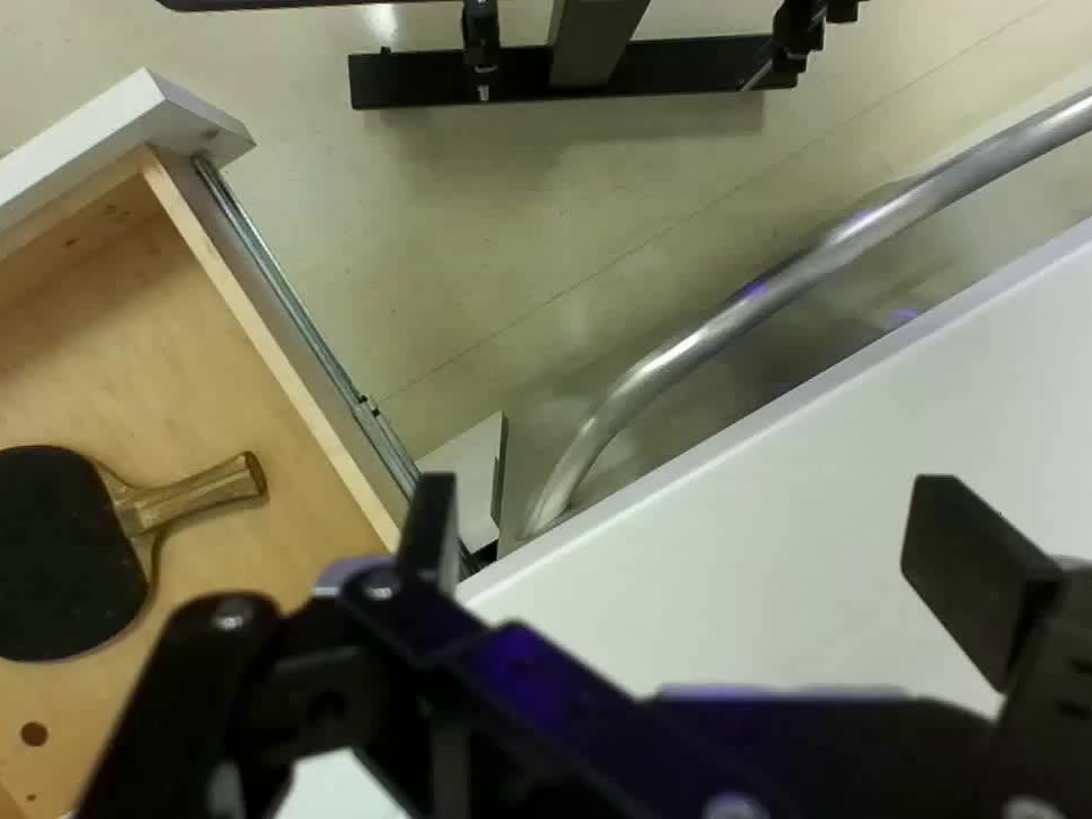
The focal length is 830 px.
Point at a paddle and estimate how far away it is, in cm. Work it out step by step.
Location: (31, 555)
Edge pixels: (84, 654), (89, 457)
Size in pixels = √((89 − 84)² + (654 − 457)²) = 197 px
Physical size ≈ 14.2 cm
Depth = focal length × physical size ÷ size in pixels = 830 × 14.2 ÷ 197 = 59.8 cm
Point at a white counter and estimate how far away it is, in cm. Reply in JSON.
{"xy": [869, 422], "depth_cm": 43.0}
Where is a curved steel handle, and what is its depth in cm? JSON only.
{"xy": [754, 298], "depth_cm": 51.5}
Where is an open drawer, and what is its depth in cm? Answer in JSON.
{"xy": [163, 374], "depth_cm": 56.8}
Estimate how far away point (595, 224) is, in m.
1.261
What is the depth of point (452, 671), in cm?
9.1
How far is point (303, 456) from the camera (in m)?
0.581
